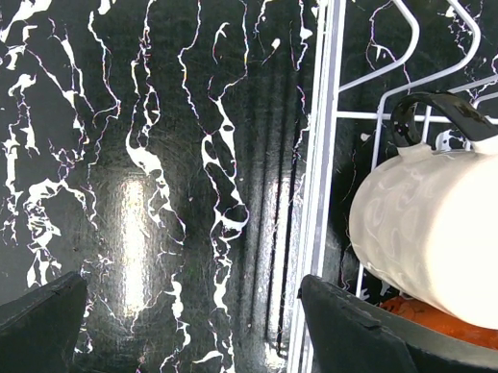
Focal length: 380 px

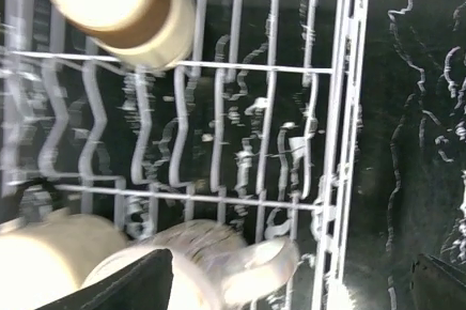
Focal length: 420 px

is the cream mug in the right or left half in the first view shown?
right
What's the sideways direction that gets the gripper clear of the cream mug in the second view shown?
right
